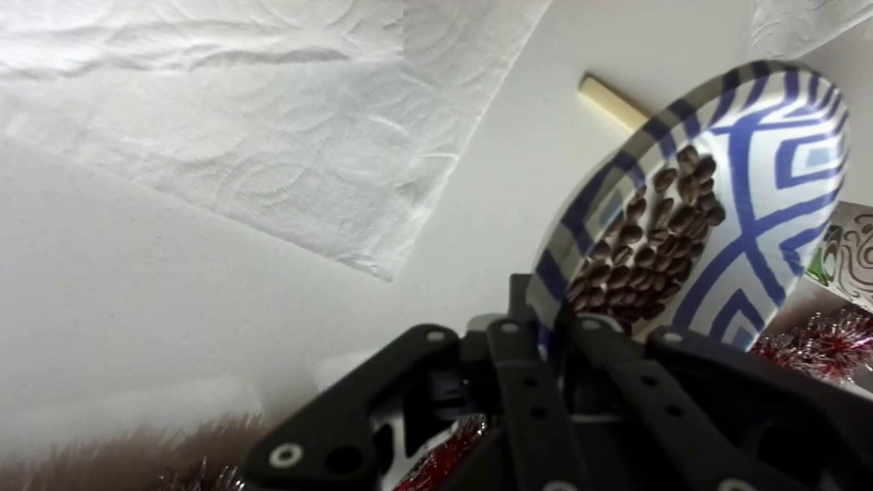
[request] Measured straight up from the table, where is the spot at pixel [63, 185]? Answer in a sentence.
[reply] Its height is 0.0 centimeters.
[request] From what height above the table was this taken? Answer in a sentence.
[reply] The camera is at 19.7 centimeters.
